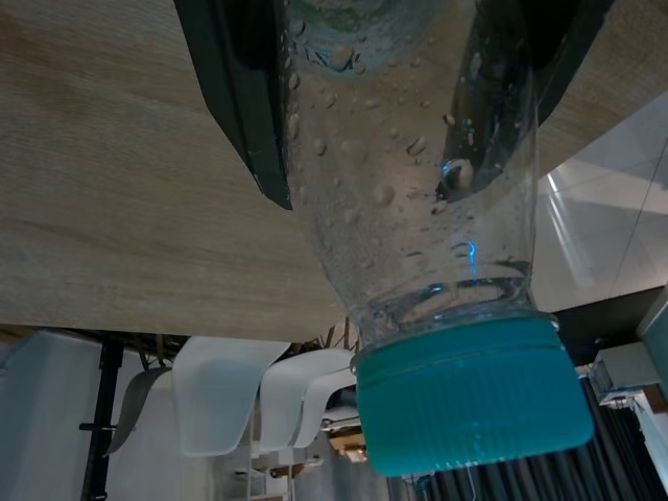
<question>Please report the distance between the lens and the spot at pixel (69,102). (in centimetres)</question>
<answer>23.3cm</answer>
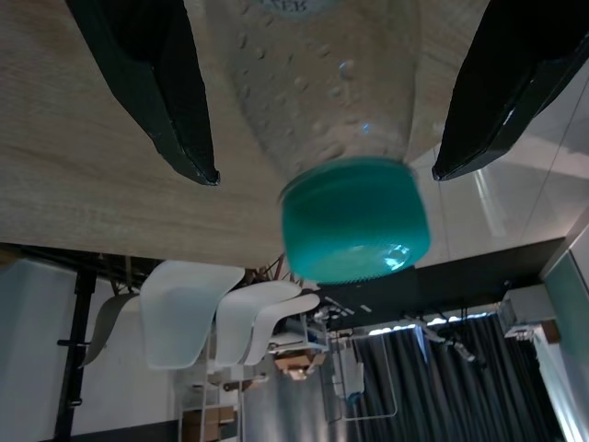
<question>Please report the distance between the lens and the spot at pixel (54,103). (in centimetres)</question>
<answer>28.9cm</answer>
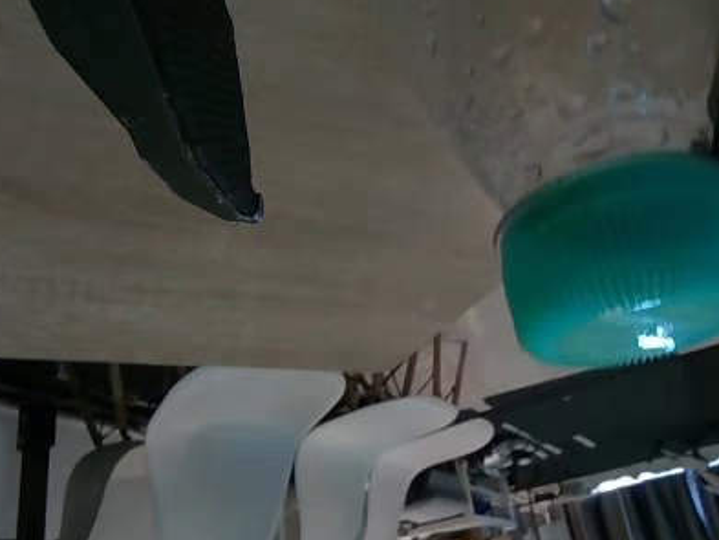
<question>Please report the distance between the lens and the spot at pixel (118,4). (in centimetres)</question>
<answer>7.0cm</answer>
